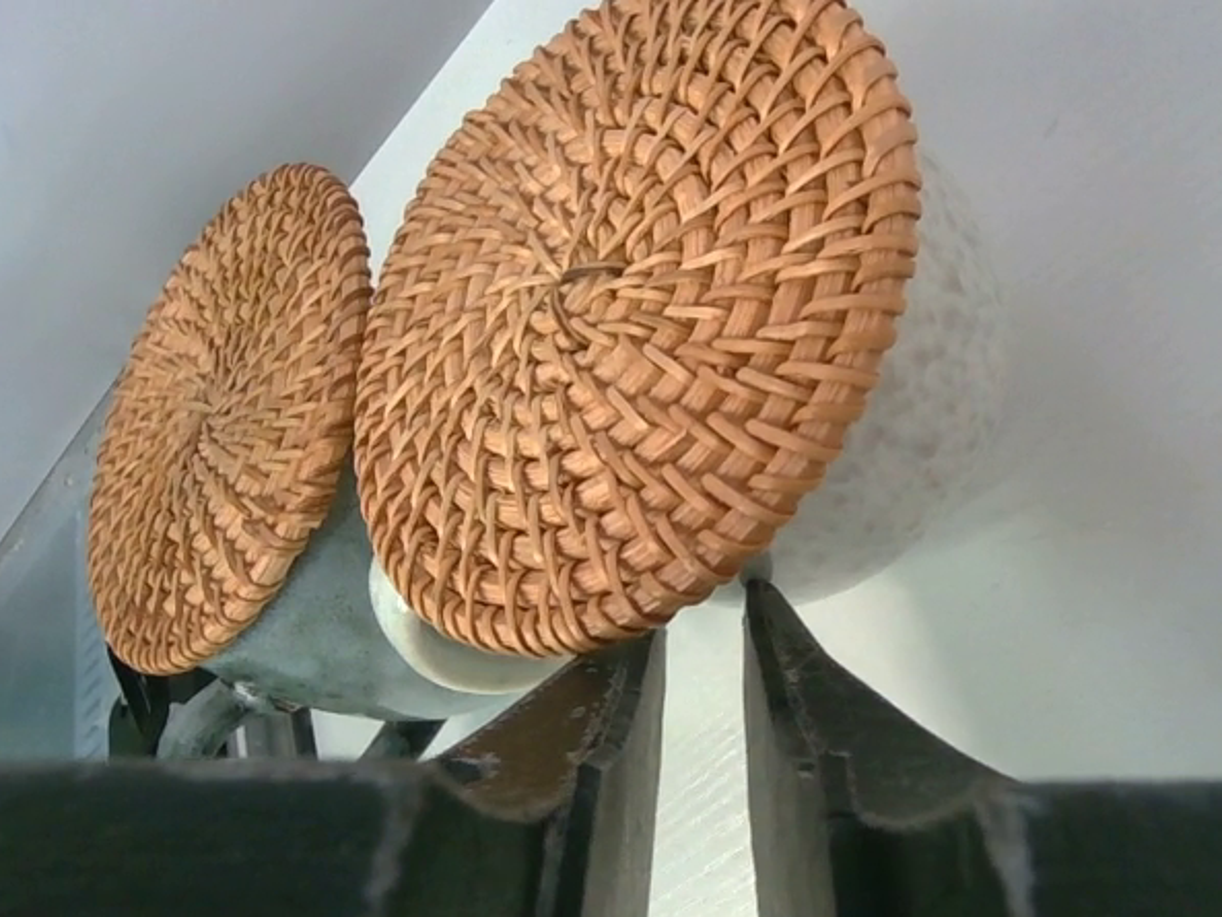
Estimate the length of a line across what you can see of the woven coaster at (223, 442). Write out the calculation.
Physical size: about 10.4 cm
Opposite edges: (159, 673), (304, 166)
Size in the image = sqrt((304 - 159)^2 + (673 - 166)^2) = 527 px
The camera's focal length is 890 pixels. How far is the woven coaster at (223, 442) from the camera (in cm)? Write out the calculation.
Distance from the camera = focal length * physical size / size in the image = 890 * 10.4 / 527 = 17.6 cm
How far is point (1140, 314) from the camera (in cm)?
16.5
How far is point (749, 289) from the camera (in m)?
0.098
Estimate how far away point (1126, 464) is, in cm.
15.9
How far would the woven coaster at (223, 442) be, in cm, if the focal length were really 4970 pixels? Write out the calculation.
Distance from the camera = focal length * physical size / size in the image = 4970 * 10.4 / 527 = 98.1 cm
